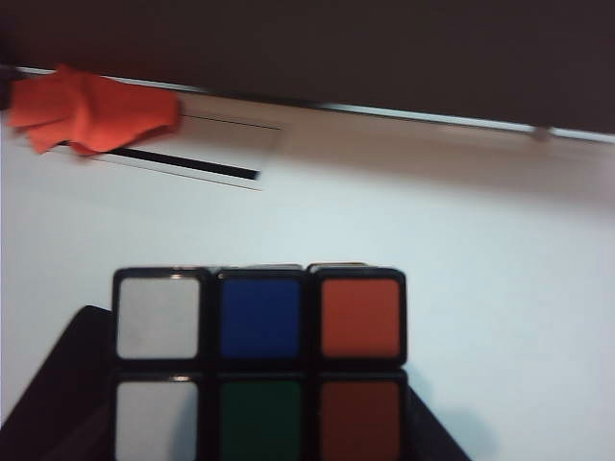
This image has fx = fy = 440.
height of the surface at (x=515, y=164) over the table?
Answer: Its height is 0.0 centimeters.
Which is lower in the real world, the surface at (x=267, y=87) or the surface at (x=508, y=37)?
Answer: It's the surface at (x=267, y=87).
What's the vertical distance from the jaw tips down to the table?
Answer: The drop is 29.4 centimeters.
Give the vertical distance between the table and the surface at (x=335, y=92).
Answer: It's 4.1 centimeters up.
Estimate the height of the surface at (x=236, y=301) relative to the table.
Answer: Its height is 32.0 centimeters.
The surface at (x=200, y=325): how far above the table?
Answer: It's 32.0 centimeters up.
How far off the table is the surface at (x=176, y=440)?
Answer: It's 31.0 centimeters up.
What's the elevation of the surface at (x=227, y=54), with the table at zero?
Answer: Its height is 8.6 centimeters.
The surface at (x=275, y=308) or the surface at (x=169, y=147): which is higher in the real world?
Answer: The surface at (x=275, y=308) is higher.
